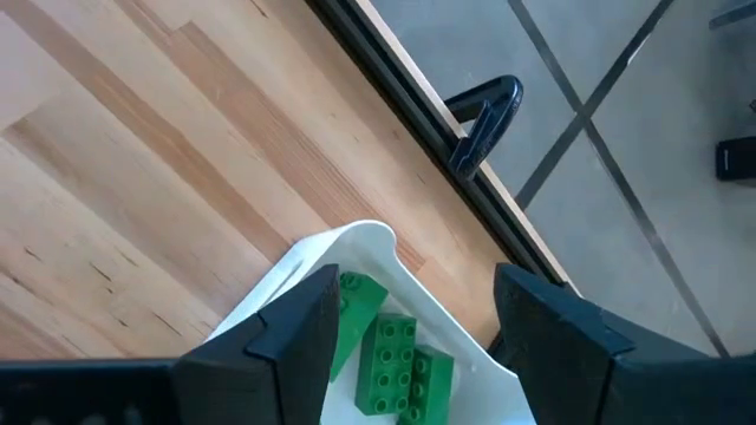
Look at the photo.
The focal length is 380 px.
Prompt: would 20 cm of forward travel leave the gripper short of the white bin near (367, 236)
(Y/N)
Response: N

Prompt: how far sideways is the white bin near (367, 236) from the tool tip
[centimetres] Positive means right.
Response: -1.9

